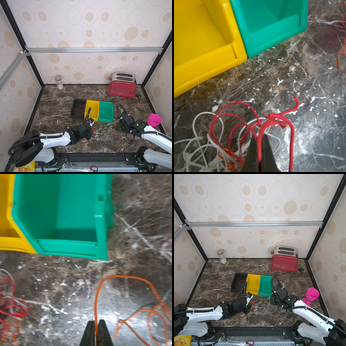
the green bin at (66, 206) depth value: 0.207 metres.
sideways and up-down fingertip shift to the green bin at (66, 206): Left by 0.057 metres; up by 0.082 metres.
